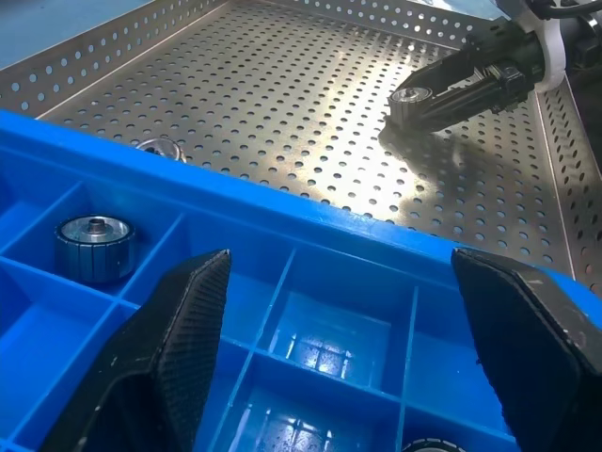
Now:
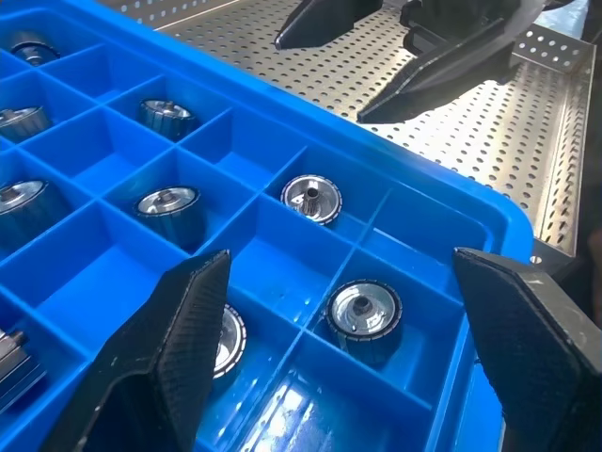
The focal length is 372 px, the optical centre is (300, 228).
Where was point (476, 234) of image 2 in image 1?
hidden
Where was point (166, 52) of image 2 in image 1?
[81, 155]
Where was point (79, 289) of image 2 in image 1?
out of view
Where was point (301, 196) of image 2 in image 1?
hidden
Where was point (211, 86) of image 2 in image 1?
[151, 190]
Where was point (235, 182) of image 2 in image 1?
hidden
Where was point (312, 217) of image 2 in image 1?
hidden
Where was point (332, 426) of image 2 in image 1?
out of view
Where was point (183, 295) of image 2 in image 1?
on the gripper
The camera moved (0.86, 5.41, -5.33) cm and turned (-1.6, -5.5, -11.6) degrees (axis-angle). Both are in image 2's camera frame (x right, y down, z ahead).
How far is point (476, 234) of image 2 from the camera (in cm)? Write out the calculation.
Match in image 1: hidden, so can't triangulate
Depth by eye ≈ 19.3 cm
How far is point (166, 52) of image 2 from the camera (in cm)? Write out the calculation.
Match in image 1: (81, 155)
Lens distortion: small
Corrected for the turn = (81, 155) rotated by (1.6, 5.5, 11.6) degrees = (144, 111)
Parallax in y = 111 - 52 = 59 px
Pixels from centre = 111 - 228 = -117 px
Depth = (focal length * move down - pixels from centre * move ahead) / parallax = (372 * 5.41 - (-117) * (-5.33)) / 59 = (2012.52 - 623.61) / 59 = 1388.91 / 59 = 23.5 cm
